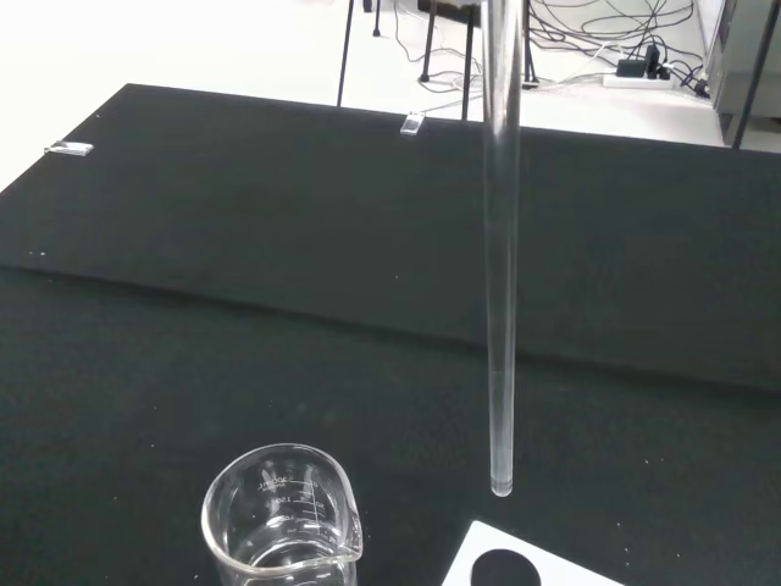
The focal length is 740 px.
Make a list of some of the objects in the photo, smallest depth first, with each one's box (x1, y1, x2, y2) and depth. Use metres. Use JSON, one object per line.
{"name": "clear glass beaker", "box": [201, 444, 362, 586], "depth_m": 0.389}
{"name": "black cable", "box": [671, 70, 710, 99], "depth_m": 2.479}
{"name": "white power strip", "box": [603, 74, 674, 90], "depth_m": 2.543}
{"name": "black power adapter", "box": [616, 59, 646, 78], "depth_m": 2.576}
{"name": "black power adapter", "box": [644, 44, 660, 79], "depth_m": 2.576}

